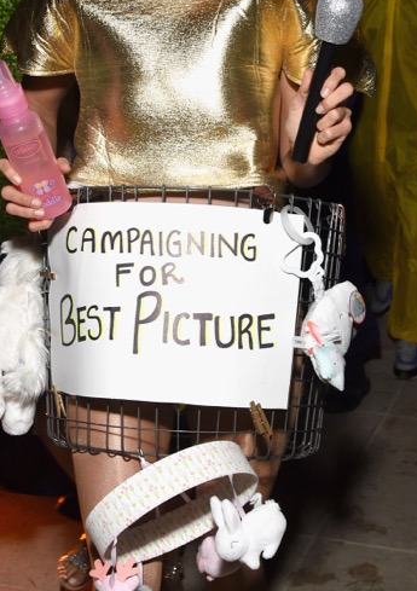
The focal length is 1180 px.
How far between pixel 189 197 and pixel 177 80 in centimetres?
23

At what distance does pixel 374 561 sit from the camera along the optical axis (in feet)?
13.6

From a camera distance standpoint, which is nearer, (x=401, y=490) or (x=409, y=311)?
(x=401, y=490)

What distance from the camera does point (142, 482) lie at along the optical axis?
219 cm

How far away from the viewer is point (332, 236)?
2.36m

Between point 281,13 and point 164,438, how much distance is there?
899 millimetres

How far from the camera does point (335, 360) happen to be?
2230 millimetres

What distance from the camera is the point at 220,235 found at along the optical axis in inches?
86.5

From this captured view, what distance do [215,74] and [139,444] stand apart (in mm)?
754

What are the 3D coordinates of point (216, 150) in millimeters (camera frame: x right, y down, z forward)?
(17, -288, 2335)

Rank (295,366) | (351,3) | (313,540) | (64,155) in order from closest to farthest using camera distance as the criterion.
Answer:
(351,3) → (295,366) → (64,155) → (313,540)

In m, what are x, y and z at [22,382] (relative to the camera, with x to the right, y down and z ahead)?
(-0.40, 0.18, 2.49)

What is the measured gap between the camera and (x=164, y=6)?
230cm

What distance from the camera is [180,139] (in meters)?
2.33

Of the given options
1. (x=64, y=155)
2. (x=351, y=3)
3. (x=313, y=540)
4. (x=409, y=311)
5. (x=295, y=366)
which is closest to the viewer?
(x=351, y=3)

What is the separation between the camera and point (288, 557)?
4182 millimetres

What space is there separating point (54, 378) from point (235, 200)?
0.52 metres

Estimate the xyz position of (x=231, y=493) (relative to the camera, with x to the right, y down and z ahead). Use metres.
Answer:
(0.05, 0.40, 2.37)

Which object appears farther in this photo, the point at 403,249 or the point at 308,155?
the point at 403,249

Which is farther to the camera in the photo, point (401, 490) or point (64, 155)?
point (401, 490)

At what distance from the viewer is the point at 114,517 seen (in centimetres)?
221

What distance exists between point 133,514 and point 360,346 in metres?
3.71

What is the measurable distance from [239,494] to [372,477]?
261 cm
